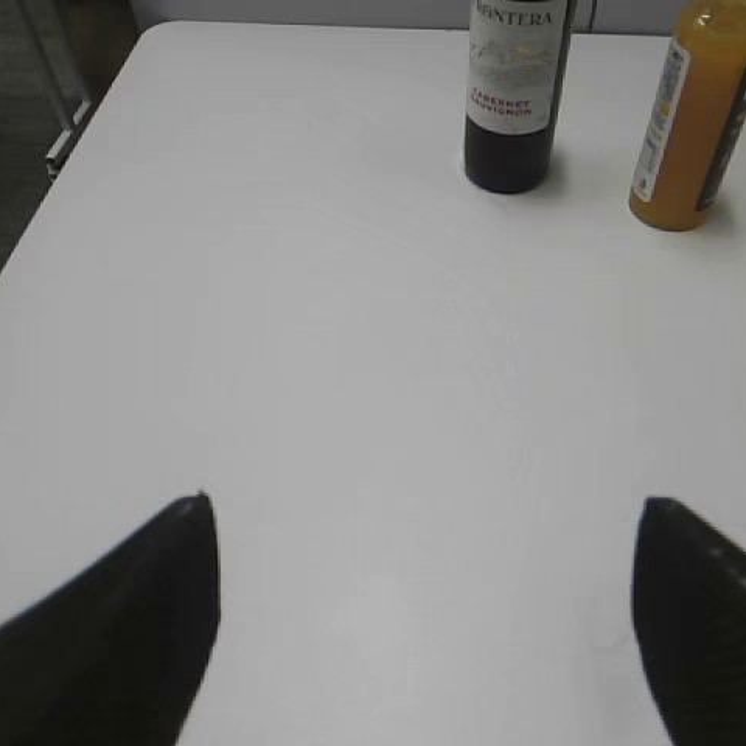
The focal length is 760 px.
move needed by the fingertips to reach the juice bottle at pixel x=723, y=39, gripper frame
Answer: 15.0 centimetres right / 8.4 centimetres up / 31.1 centimetres forward.
